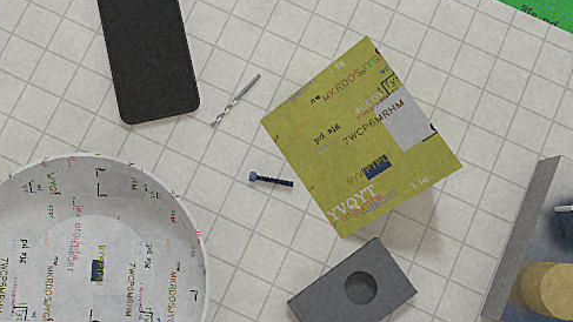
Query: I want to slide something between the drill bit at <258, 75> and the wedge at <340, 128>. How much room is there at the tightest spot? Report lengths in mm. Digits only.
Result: 28
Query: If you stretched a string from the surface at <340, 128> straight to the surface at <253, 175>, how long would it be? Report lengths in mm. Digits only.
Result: 92
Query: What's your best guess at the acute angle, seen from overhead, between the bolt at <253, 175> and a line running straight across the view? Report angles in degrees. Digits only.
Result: 10
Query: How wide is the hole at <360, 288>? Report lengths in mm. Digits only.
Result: 30
